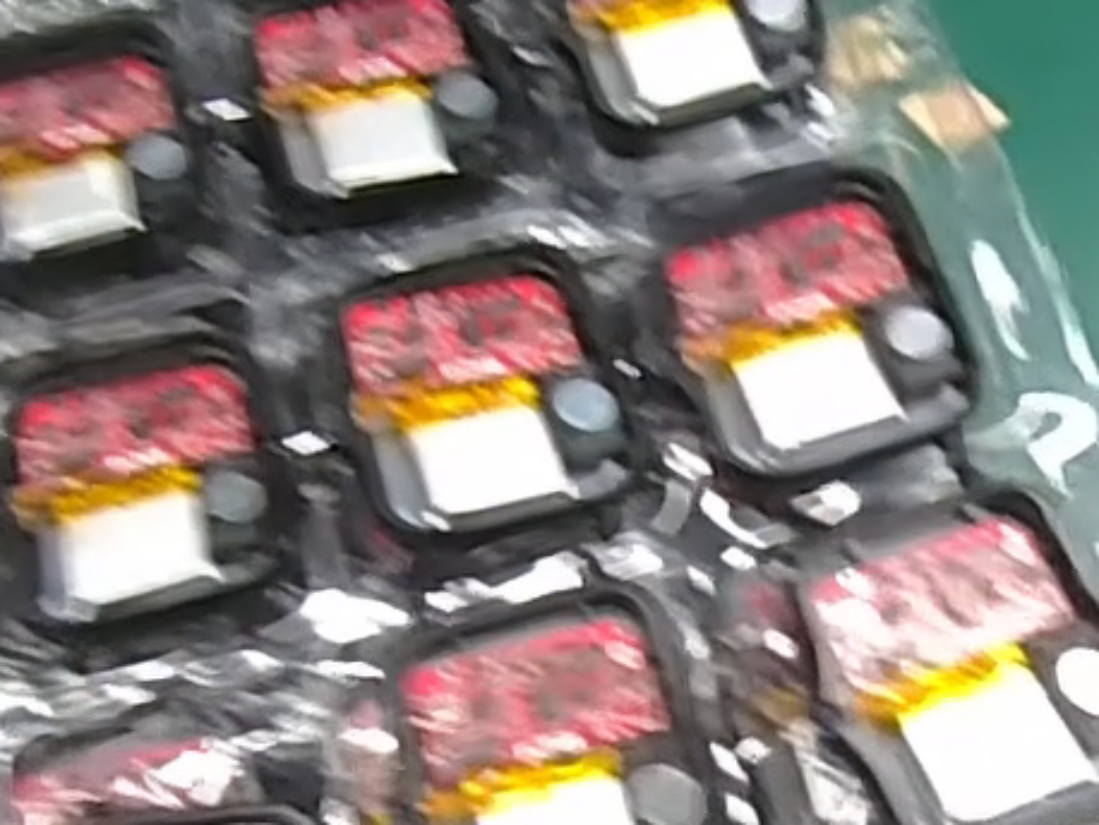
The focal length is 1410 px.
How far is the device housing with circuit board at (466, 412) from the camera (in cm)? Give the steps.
Endpoints: (440, 267), (518, 528)
Physical span ≈ 3.7 cm
Span in pixels = sqrt((518 - 440)^2 + (528 - 267)^2) = 272 px
Distance from the camera = focal length * physical span / span in pixels = 1410 * 3.7 / 272 = 19.2 cm
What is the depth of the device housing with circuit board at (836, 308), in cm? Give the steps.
Endpoints: (752, 186), (864, 461)
Physical span ≈ 4.0 cm
Span in pixels = sqrt((864 - 752)^2 + (461 - 186)^2) = 297 px
Distance from the camera = focal length * physical span / span in pixels = 1410 * 4.0 / 297 = 19.0 cm
